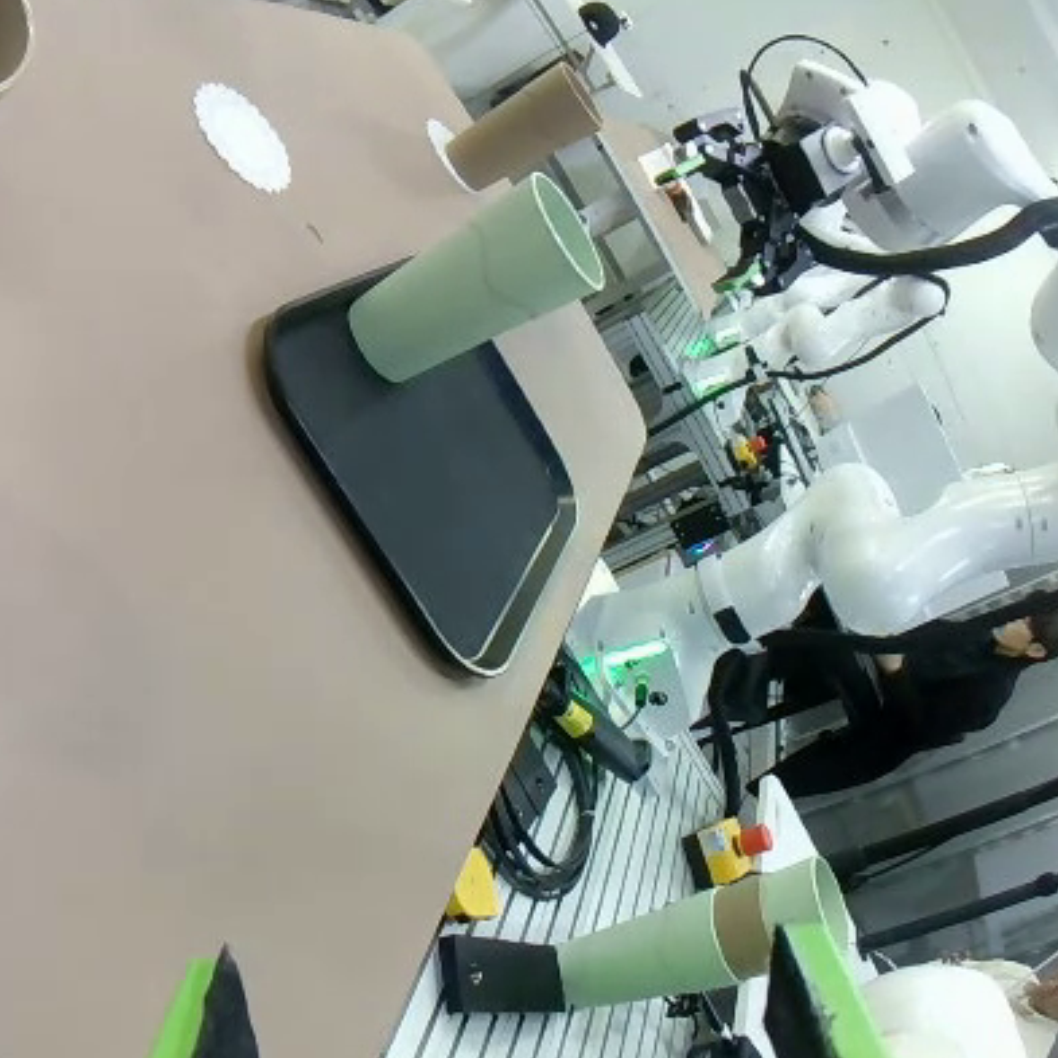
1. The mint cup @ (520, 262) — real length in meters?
0.171 m
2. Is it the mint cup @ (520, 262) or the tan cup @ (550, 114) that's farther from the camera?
the tan cup
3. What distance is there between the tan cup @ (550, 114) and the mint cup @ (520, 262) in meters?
0.490 m
